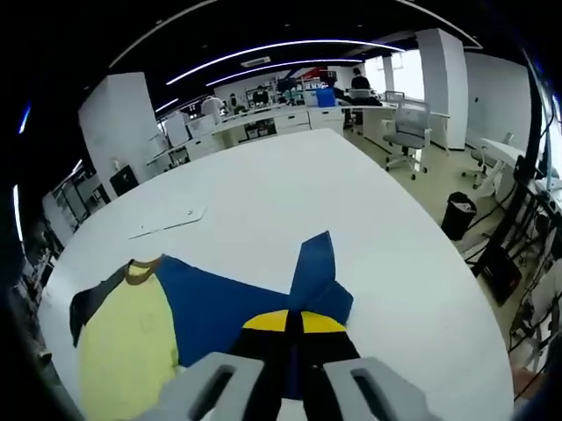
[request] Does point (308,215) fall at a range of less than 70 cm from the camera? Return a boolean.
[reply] true
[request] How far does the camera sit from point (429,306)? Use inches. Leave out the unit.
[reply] 6.2
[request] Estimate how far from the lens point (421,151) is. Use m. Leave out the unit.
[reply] 2.212
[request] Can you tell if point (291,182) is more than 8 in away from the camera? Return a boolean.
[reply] true
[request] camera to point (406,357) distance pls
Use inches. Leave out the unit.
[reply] 4.9
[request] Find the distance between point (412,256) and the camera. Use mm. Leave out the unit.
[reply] 217
